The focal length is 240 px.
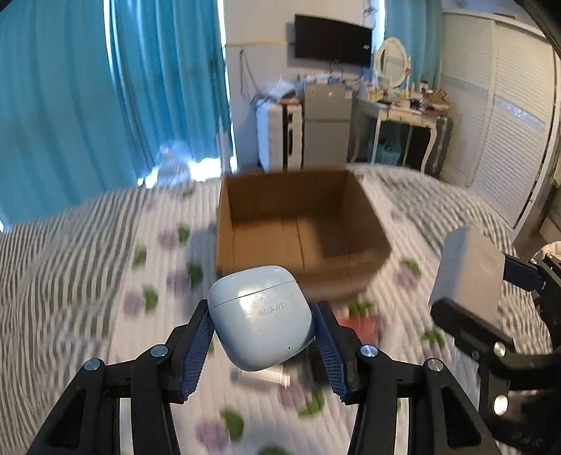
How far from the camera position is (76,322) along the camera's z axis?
21.8 cm

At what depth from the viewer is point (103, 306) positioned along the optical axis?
258 mm

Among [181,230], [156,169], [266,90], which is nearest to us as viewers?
[181,230]

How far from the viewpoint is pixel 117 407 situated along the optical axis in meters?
0.049

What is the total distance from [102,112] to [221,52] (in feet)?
3.492

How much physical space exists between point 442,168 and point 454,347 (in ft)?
8.281

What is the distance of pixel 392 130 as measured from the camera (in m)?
2.096

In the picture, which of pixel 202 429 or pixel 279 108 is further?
pixel 279 108

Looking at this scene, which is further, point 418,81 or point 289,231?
point 418,81

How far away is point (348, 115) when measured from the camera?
67.03 inches

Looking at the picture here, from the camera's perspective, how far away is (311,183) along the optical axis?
0.412 m

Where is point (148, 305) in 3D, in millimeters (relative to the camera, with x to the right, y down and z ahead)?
(-191, 111, 292)

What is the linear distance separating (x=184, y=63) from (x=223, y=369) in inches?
84.24

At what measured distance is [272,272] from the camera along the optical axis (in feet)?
0.374

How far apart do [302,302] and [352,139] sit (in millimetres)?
2295

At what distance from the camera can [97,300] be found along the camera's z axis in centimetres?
26.7

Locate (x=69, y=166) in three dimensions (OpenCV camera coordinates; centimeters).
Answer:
(-110.1, -35.8, 84.7)

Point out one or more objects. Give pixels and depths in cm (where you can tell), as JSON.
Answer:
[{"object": "pale blue earbud case", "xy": [261, 321], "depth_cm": 9.6}, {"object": "open cardboard box", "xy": [299, 229], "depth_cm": 44.1}, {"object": "dressing table", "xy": [407, 114], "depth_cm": 165.7}, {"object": "small fridge", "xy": [326, 126], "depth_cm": 172.3}, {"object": "quilted bedspread", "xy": [80, 290], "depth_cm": 26.9}, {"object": "charger", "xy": [468, 275]}]
